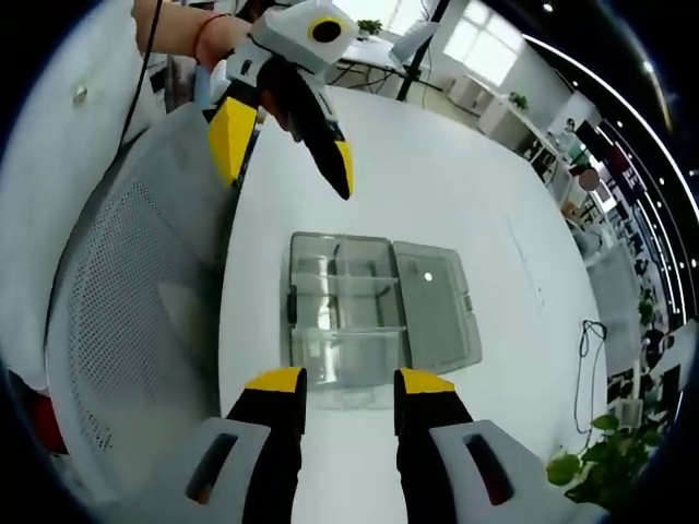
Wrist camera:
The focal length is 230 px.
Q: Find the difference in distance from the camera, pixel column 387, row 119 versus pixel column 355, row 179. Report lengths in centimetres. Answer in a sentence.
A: The front-to-back separation from pixel column 355, row 179 back to pixel column 387, row 119 is 15.2 centimetres.
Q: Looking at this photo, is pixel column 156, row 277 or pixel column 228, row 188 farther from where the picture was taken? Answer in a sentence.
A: Comparing pixel column 228, row 188 and pixel column 156, row 277, the more distant object is pixel column 228, row 188.
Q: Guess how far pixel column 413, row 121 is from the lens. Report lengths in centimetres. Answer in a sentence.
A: The distance from the camera to pixel column 413, row 121 is 56.6 centimetres.
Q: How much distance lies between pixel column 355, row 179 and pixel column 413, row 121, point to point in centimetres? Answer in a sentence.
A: Taking depth into account, pixel column 355, row 179 and pixel column 413, row 121 are 38.6 centimetres apart.
